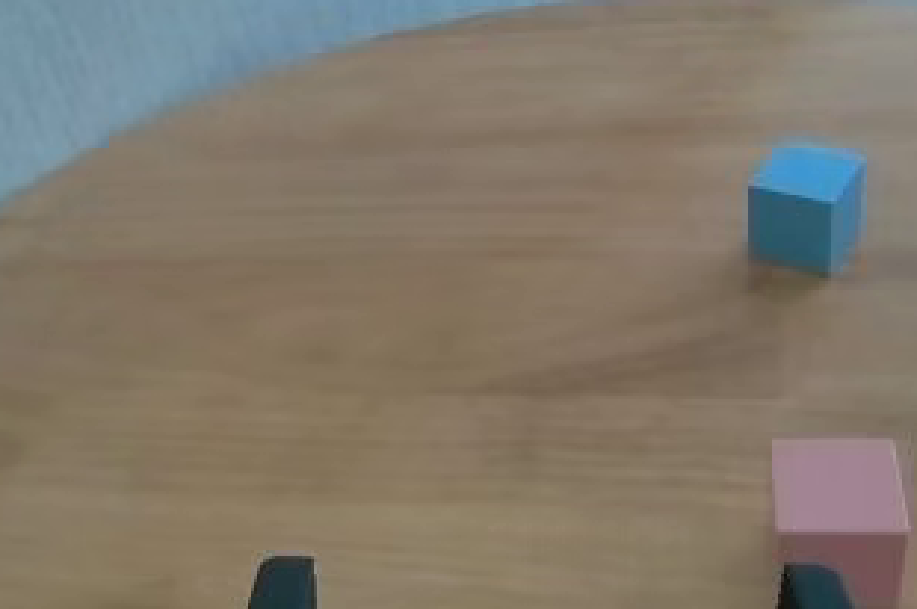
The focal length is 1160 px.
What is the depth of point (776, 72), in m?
0.511
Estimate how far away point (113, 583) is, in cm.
32.5
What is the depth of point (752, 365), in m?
0.361
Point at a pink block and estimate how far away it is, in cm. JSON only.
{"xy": [838, 504], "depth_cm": 27.3}
